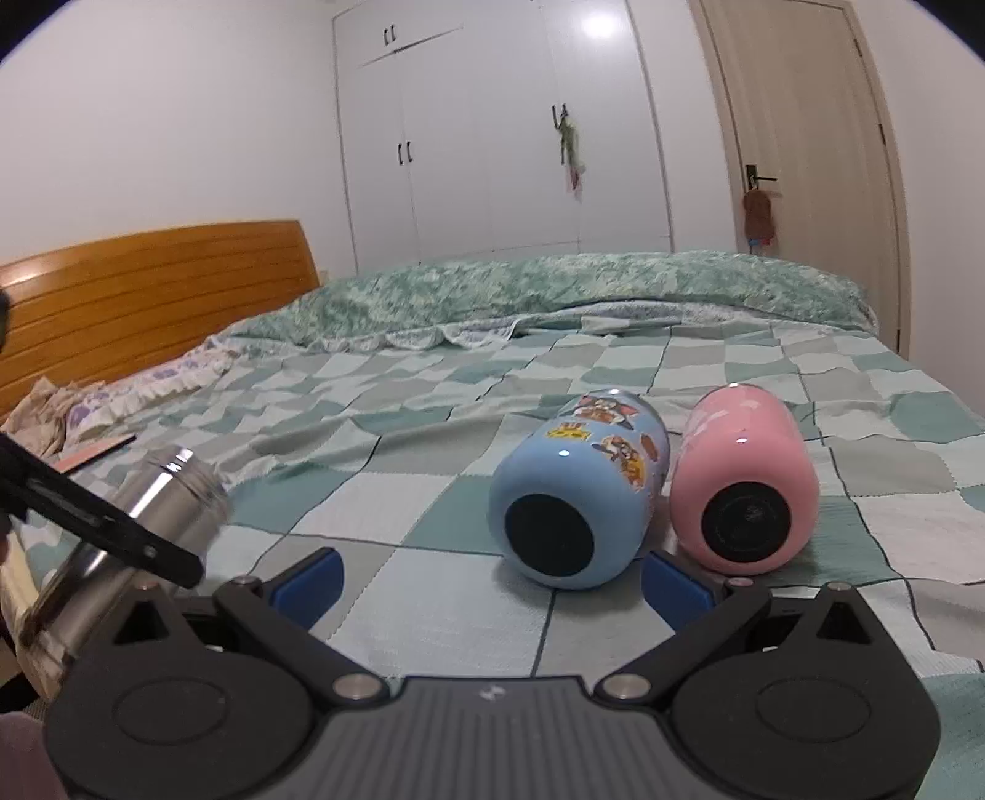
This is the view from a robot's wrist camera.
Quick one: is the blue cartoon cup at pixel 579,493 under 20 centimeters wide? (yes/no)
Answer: yes
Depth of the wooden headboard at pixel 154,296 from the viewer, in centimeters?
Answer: about 127.9 centimeters
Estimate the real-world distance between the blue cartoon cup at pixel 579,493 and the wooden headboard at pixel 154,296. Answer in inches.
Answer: about 69.9 inches
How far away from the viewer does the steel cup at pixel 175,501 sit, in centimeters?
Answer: about 19.5 centimeters
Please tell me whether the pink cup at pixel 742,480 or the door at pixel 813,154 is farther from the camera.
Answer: the door
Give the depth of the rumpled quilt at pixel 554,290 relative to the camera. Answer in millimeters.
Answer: about 970 millimeters
